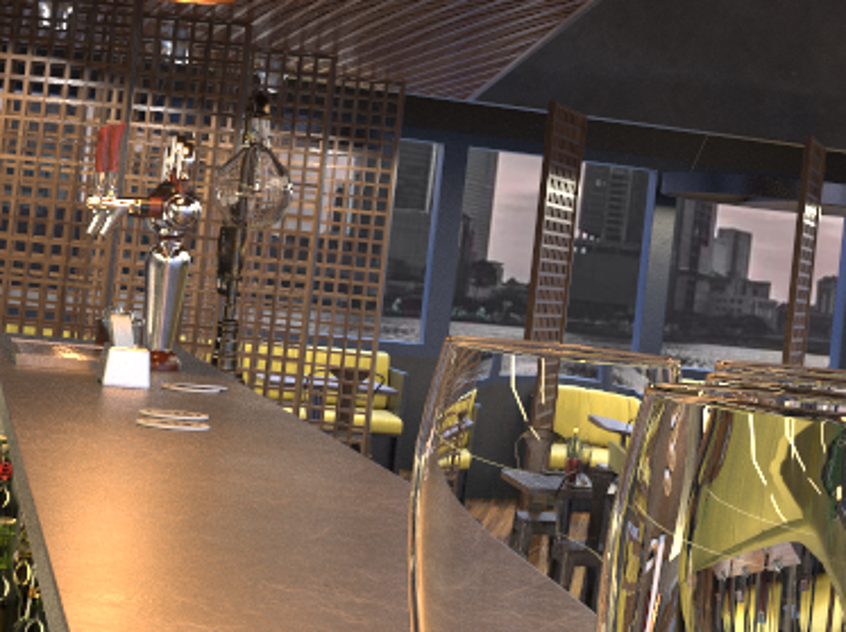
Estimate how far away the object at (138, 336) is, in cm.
389.7
